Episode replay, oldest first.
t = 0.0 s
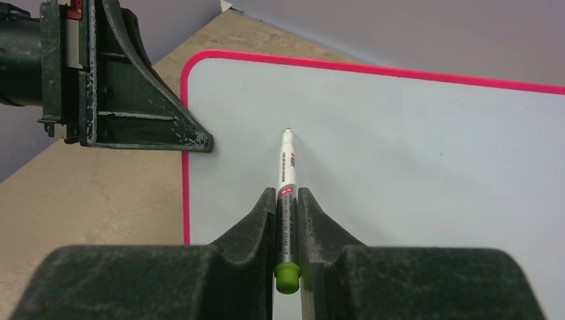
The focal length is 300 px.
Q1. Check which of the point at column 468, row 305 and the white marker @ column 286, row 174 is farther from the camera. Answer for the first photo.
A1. white marker @ column 286, row 174

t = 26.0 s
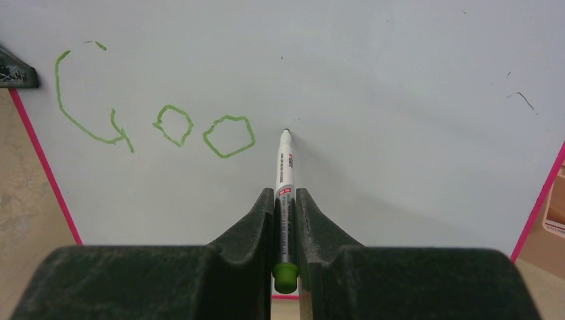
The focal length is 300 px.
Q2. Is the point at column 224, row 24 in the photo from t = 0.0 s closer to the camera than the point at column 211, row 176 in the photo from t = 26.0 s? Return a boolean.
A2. false

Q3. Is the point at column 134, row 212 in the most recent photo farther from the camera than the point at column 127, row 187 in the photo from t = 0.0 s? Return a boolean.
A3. false

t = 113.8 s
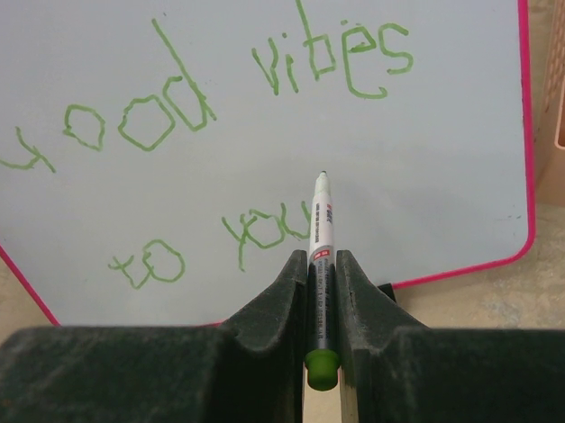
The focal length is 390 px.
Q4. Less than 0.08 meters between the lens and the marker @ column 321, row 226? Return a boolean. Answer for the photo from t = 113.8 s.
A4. false

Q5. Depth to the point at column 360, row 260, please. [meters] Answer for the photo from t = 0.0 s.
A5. 0.032

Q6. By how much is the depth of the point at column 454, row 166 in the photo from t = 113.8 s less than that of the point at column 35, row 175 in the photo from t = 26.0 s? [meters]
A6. 0.144

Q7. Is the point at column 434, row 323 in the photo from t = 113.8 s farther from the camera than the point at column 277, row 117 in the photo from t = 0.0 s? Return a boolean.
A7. true

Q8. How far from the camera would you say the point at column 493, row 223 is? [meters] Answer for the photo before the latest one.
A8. 0.245

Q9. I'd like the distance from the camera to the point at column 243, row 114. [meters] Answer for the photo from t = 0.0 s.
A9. 0.233

